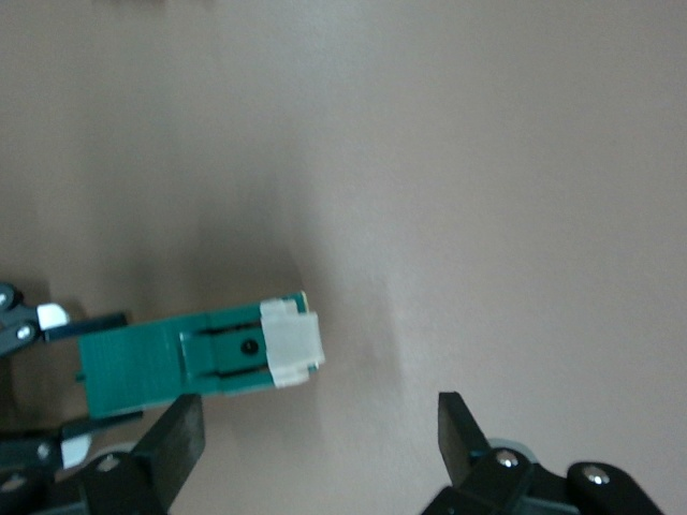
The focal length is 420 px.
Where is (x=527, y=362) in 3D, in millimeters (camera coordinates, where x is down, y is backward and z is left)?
(65, -261, -115)

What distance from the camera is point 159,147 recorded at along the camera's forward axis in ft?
0.831

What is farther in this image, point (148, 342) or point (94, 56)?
point (94, 56)

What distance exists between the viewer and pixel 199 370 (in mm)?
217

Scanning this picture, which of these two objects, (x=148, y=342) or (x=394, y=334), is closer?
(x=148, y=342)

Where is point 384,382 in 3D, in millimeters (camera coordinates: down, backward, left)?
(75, -254, -24)

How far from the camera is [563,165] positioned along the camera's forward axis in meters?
0.272

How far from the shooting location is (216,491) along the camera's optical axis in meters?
0.243

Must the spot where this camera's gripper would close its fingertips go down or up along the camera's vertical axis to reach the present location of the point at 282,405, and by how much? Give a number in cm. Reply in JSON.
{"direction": "down", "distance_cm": 2.8}

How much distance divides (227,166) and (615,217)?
254mm

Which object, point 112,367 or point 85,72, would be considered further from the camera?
point 85,72

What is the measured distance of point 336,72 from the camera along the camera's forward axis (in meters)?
0.265

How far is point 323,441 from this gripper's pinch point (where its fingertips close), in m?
0.099

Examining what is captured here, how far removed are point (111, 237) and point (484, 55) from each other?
0.865ft

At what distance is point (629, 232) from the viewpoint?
0.273 m

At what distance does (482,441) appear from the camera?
0.116 metres

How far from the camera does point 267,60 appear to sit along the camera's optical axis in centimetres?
26.2

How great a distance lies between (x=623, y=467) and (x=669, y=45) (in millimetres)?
284

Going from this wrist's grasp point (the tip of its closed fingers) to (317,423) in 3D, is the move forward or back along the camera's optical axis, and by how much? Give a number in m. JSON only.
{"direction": "forward", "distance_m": 0.086}

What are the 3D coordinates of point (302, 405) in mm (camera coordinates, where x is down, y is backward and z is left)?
(88, -250, 27)

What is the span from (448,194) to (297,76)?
12.1cm

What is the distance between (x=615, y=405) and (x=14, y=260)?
14.99 inches

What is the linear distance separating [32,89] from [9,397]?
0.602 ft

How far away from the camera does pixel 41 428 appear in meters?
0.237

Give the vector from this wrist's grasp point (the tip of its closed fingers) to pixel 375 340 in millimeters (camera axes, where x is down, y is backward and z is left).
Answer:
(-10, -91, -28)
